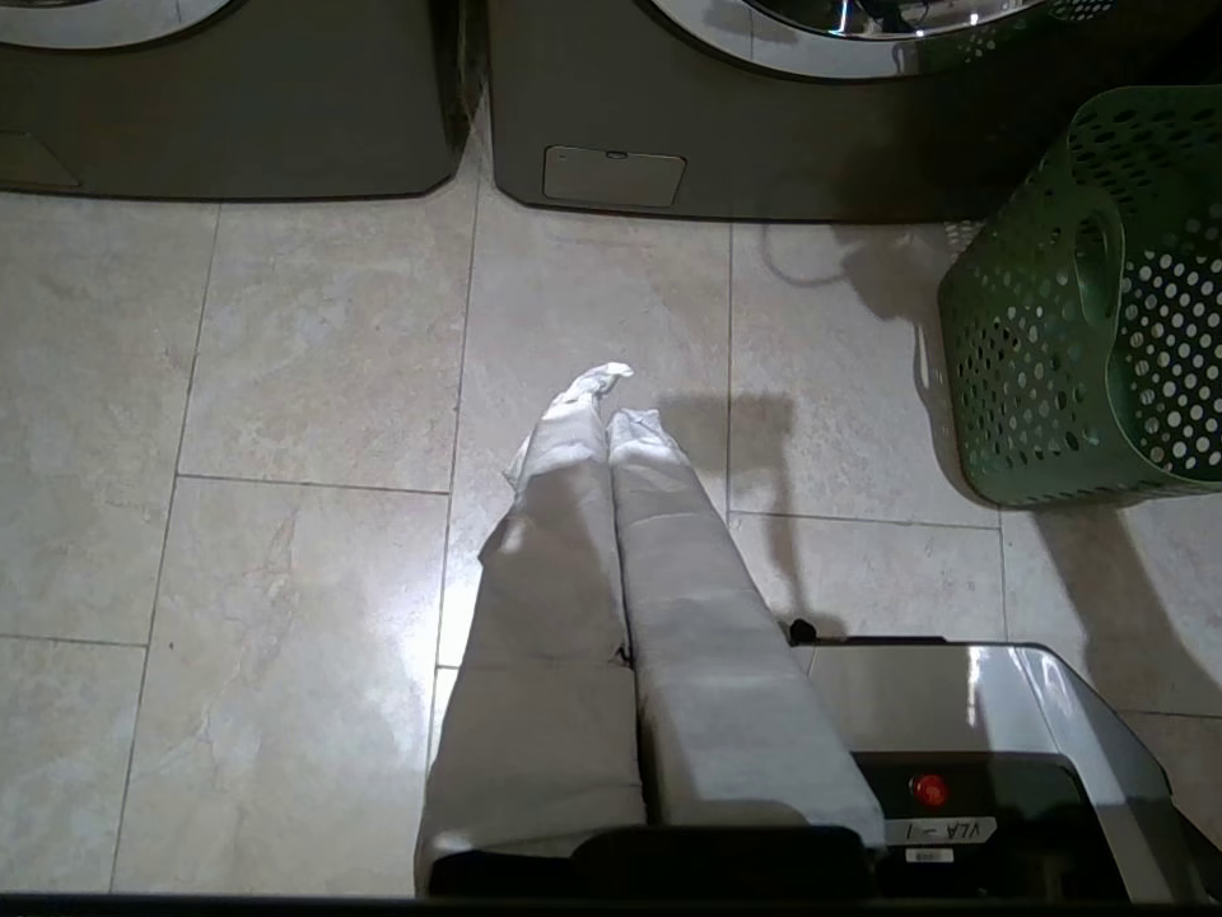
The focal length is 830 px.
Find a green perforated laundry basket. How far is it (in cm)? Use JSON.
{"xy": [1164, 320], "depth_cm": 98.3}
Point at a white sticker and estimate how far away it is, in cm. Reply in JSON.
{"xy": [919, 855], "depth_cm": 70.0}
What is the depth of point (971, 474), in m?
1.004
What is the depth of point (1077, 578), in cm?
100.6
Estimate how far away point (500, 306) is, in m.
1.084
